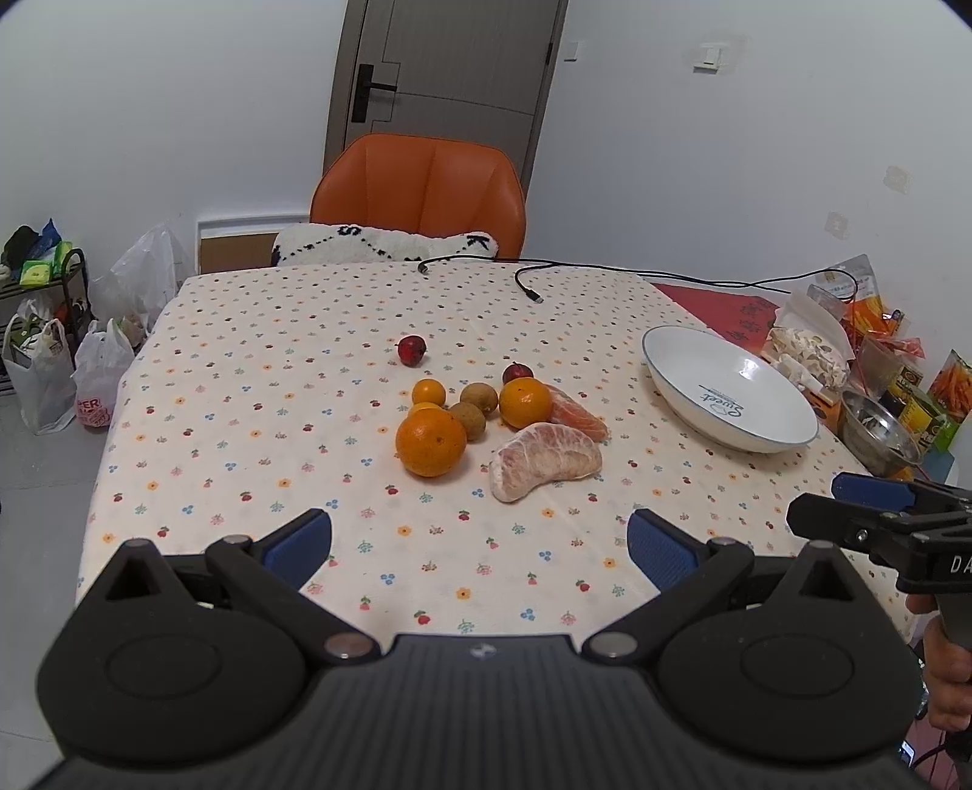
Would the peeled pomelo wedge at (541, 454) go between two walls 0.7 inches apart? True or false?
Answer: False
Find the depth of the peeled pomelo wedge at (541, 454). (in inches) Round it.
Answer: 12 inches
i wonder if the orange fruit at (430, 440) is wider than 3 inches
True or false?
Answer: False
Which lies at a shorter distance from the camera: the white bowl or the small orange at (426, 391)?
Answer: The small orange
